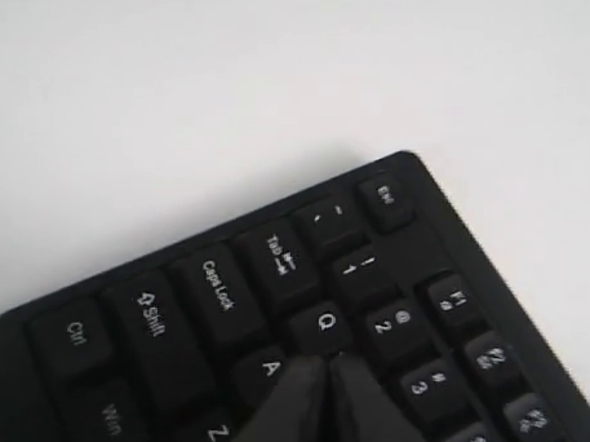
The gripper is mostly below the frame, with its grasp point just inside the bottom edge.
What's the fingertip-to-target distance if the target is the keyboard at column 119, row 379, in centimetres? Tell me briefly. 6.6cm away.
